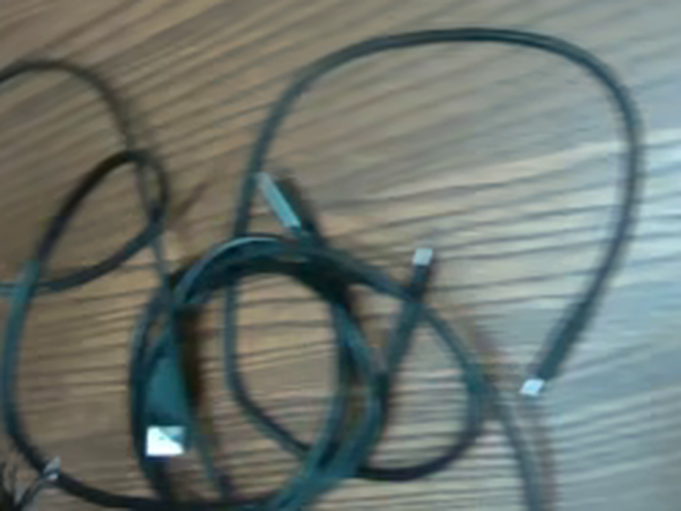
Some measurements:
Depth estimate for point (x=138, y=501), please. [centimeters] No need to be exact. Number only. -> 38
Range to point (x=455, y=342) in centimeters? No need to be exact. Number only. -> 33
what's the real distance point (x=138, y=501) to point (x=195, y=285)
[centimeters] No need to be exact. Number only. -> 9
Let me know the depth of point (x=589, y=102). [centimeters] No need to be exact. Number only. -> 31
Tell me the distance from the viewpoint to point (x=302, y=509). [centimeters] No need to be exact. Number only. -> 35
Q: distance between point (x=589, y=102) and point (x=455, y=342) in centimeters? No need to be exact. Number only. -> 10
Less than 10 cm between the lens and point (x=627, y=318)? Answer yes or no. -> No.
